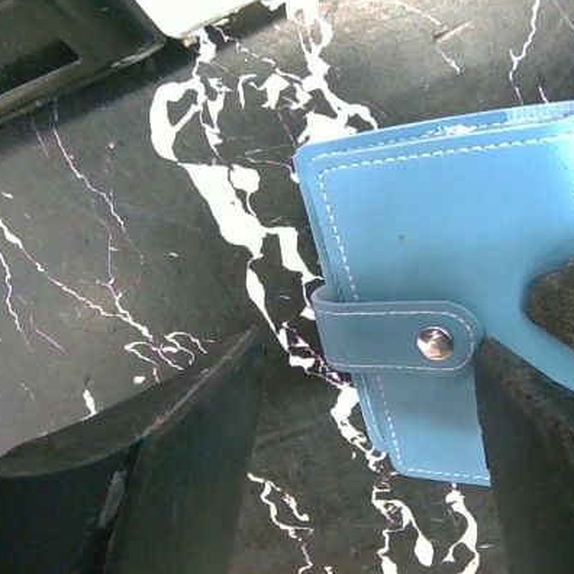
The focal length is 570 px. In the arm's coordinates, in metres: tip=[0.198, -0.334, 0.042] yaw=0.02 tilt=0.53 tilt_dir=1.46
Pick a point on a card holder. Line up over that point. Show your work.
Card holder: at (439, 216)
Going straight down, the gripper lands at: (366, 348)
Gap right in the picture ≈ 0.017 m
Gap up in the picture ≈ 0.038 m
Picture right, in the arm's axes = (cos(yaw), sin(yaw)) = (cos(0.02), sin(0.02)) = (1.000, 0.020)
Picture up, in the arm's axes = (-sin(yaw), cos(yaw)) = (-0.020, 1.000)
Move = gap right × picture right + gap up × picture up = 0.017 × (1.000, 0.020) + 0.038 × (-0.020, 1.000) = (0.016, 0.038) m
New position = tip + move = (0.198, -0.334) + (0.016, 0.038) = (0.214, -0.296) m
Distance to move = √(0.016² + 0.038²) = 0.041 m
Already lined up (within 0.02 m)? 0.041 ≥ 0.02, so no
